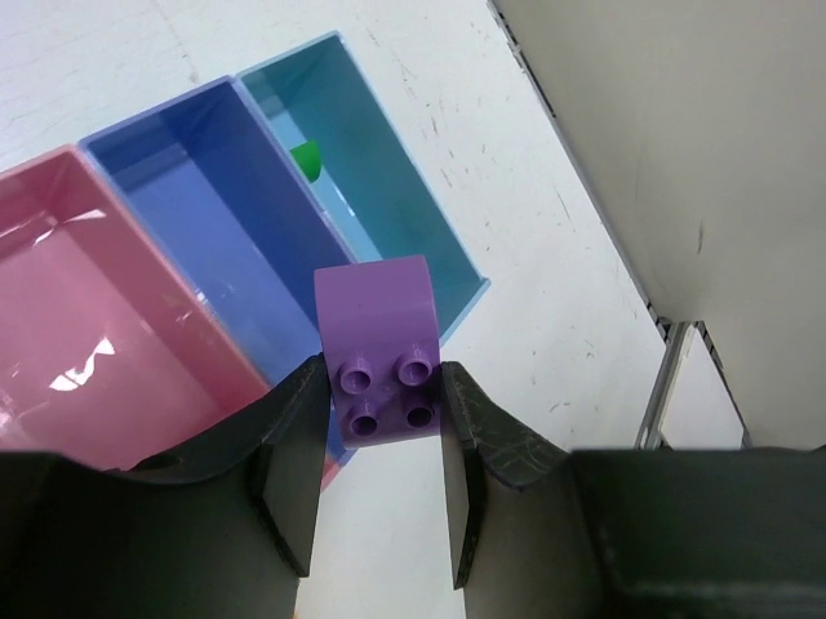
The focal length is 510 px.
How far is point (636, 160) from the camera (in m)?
0.609
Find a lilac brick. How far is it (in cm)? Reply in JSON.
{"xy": [377, 310], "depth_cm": 13.7}
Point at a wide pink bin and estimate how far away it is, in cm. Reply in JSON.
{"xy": [119, 366], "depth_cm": 23.9}
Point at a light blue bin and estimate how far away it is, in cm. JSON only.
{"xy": [311, 90], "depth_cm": 29.7}
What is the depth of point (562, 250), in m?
0.517
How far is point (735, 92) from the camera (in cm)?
51.0
